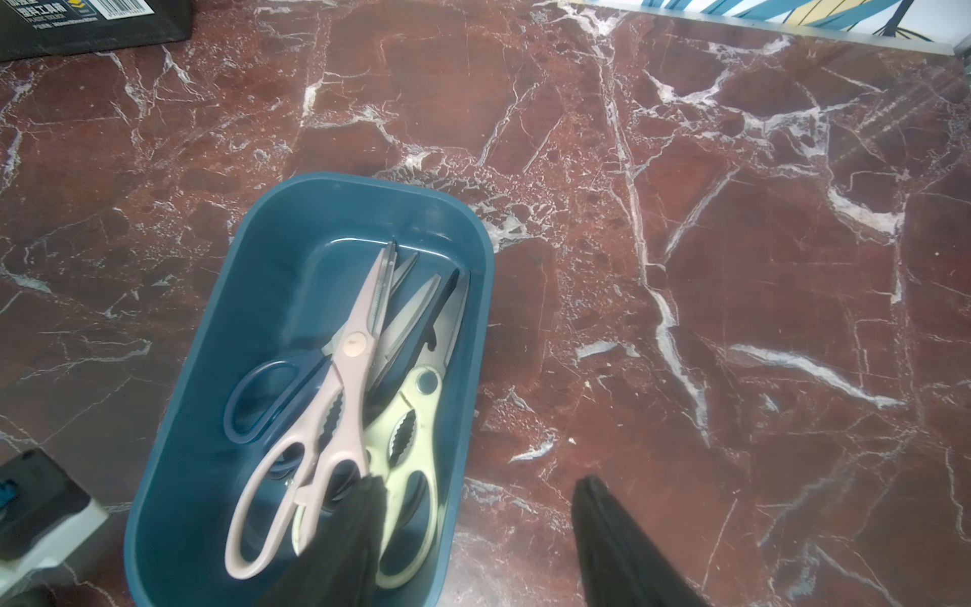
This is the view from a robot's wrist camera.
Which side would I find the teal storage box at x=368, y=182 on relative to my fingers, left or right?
Left, no doubt.

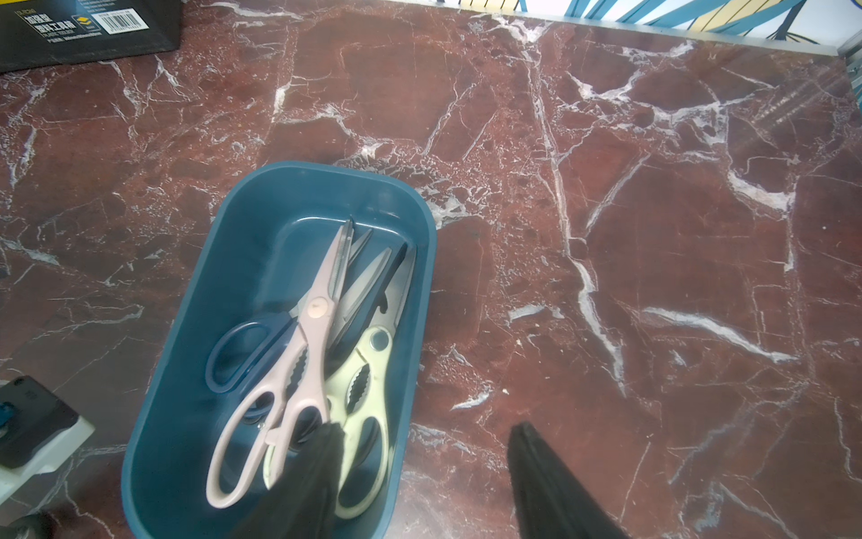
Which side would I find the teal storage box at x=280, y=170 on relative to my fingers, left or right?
Left, no doubt.

